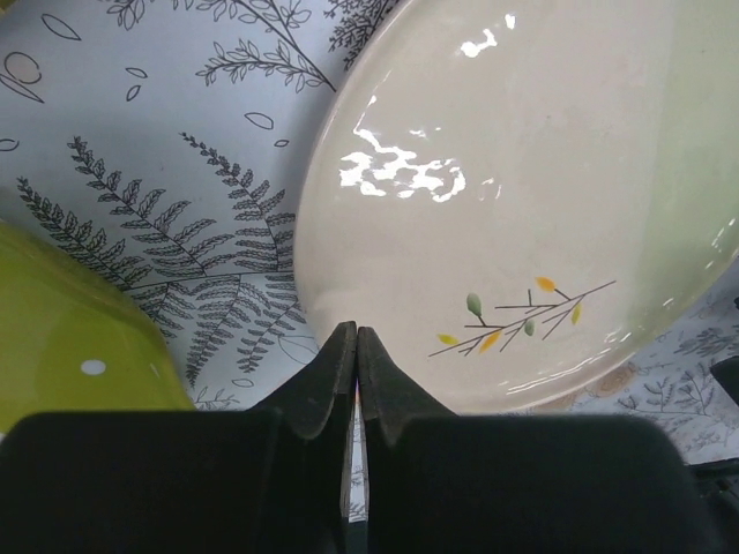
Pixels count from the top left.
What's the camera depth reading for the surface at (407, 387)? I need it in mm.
Approximately 91 millimeters

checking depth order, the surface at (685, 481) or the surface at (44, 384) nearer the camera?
The surface at (685, 481)

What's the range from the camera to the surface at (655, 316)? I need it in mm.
Approximately 229 millimeters

